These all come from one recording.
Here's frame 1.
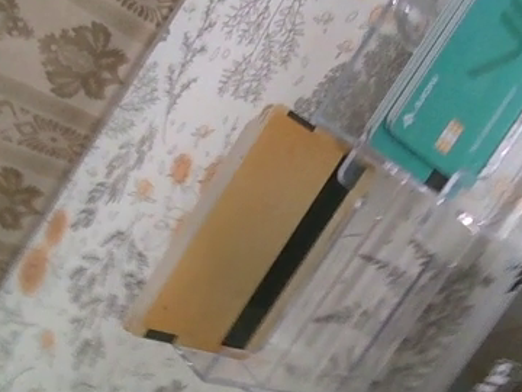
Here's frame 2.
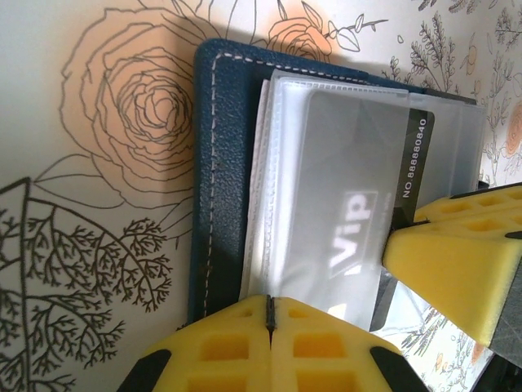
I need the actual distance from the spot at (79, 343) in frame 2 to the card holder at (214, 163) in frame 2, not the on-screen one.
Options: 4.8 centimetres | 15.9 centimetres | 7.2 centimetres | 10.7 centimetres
4.8 centimetres
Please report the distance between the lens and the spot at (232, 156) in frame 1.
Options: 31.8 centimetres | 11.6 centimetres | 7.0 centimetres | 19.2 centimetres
19.2 centimetres
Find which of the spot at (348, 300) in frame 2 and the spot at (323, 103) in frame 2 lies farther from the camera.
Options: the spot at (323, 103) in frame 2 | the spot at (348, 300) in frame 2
the spot at (348, 300) in frame 2
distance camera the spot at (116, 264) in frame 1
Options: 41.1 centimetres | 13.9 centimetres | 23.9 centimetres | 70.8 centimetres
41.1 centimetres
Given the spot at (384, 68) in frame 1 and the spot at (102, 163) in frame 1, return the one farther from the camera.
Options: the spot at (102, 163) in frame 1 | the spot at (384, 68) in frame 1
the spot at (102, 163) in frame 1
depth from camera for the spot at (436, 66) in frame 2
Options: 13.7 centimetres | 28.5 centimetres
13.7 centimetres
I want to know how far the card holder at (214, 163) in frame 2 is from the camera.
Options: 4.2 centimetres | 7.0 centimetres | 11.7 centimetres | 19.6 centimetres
7.0 centimetres
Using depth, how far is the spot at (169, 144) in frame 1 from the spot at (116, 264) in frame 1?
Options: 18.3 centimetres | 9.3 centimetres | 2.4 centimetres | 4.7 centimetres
9.3 centimetres
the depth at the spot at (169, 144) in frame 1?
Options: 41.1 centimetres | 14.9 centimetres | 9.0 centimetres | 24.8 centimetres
41.1 centimetres
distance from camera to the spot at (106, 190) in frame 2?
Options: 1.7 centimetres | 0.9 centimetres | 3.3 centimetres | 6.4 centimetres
6.4 centimetres
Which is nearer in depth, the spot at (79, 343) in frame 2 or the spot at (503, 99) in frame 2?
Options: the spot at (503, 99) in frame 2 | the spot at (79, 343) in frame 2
the spot at (79, 343) in frame 2
